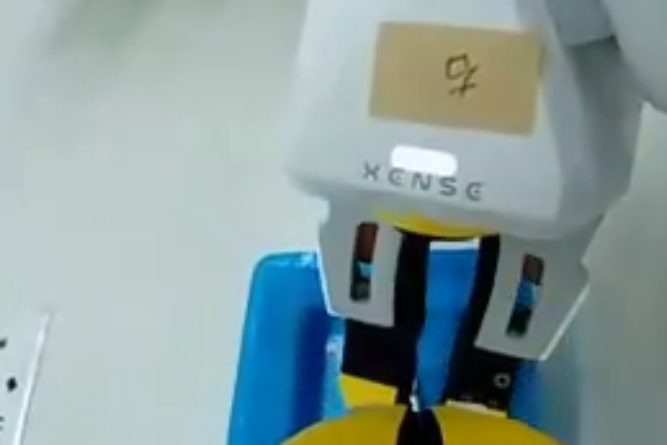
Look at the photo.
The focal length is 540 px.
Query: To pick up the tan sticker, how wide is it across? Answer in a sentence.
Result: It's about 0.015 meters across.
Query: Camera distance of the tan sticker? Tell me briefly.
Result: 0.082 meters or so.
Query: What's the range from the camera to the blue container? Answer in a sentence.
Result: It's roughly 0.236 meters from the lens.
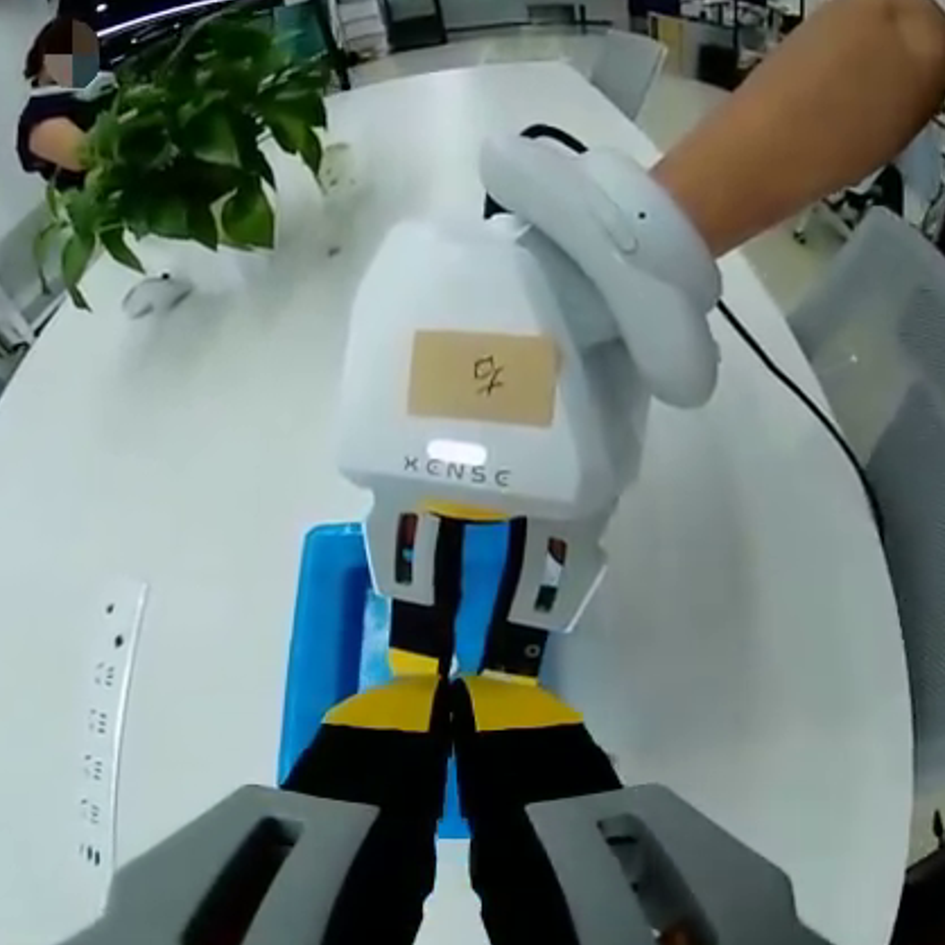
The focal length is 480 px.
Query: Camera distance of the blue tray? Tell me briefly.
Result: 0.284 meters or so.
Query: What's the range from the camera to the tan sticker? Answer in a sentence.
Result: It's roughly 0.080 meters from the lens.
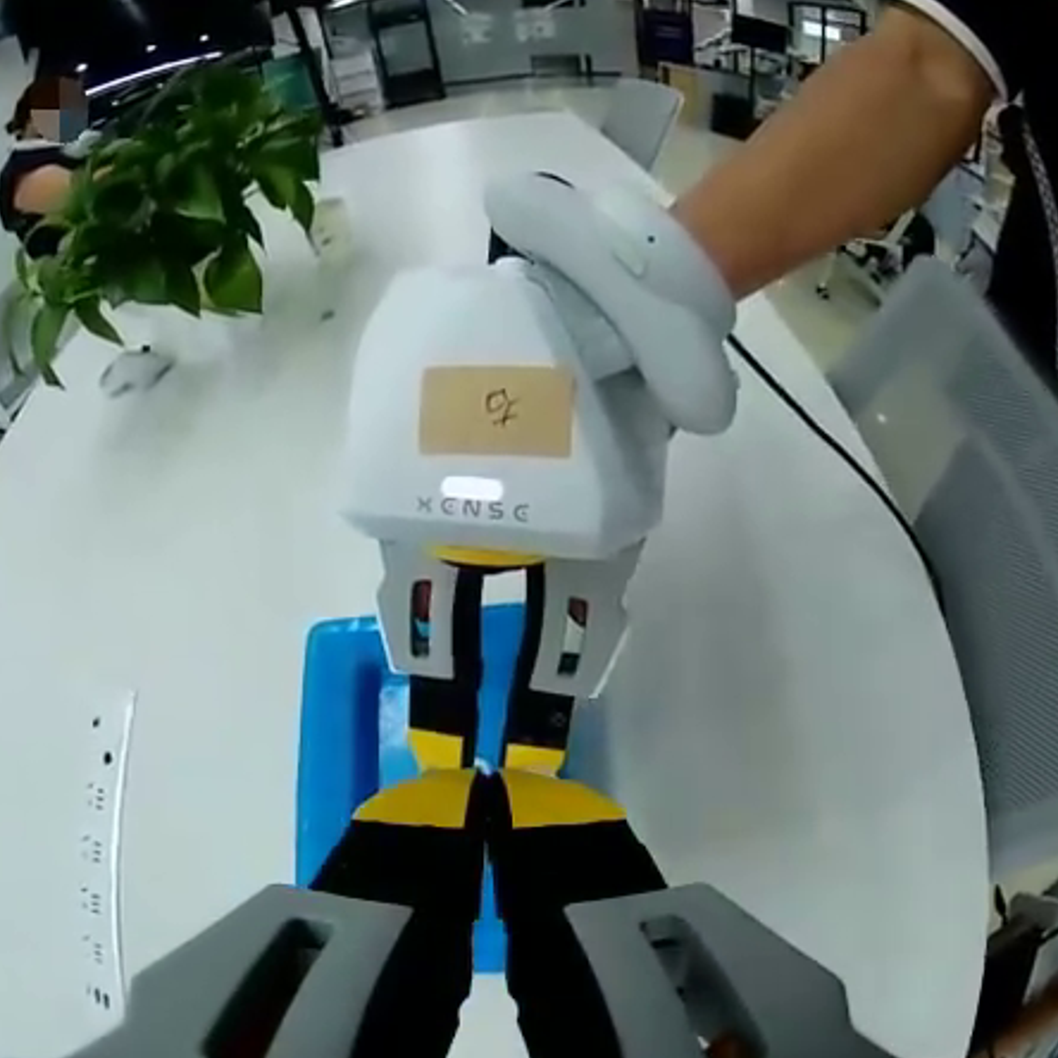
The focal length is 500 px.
Query: Camera distance of the tan sticker? Tell me briefly.
Result: 0.081 meters or so.
Query: What's the range from the camera to the blue tray? Answer in a sentence.
Result: It's roughly 0.253 meters from the lens.
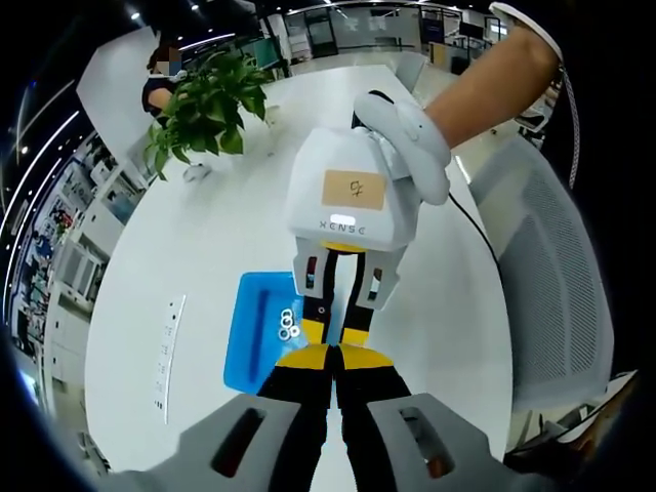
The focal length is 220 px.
Query: Camera distance of the tan sticker? Tell me briefly.
Result: 0.088 meters or so.
Query: What's the range from the camera to the blue tray? Answer in a sentence.
Result: It's roughly 0.329 meters from the lens.
